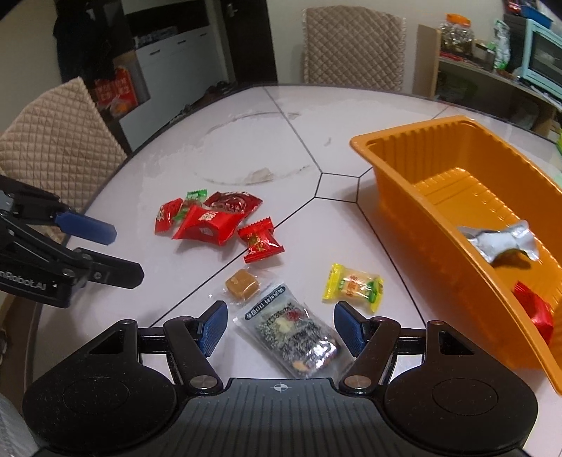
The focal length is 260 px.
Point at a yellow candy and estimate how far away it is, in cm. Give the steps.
Position in the image: (353, 287)
Edges: (326, 281), (382, 297)
Size in pixels = sqrt((382 - 326)^2 + (297 - 281)^2) = 58 px
Physical size: about 4.6 cm
Depth = focal length * physical size / size in pixels = 260 * 4.6 / 58 = 20.6 cm
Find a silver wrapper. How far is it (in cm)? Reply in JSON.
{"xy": [502, 241], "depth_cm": 17.6}
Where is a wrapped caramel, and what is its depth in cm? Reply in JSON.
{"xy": [242, 285], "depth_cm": 20.1}
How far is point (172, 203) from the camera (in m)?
0.27
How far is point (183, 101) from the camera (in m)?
2.17
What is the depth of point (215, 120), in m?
0.44
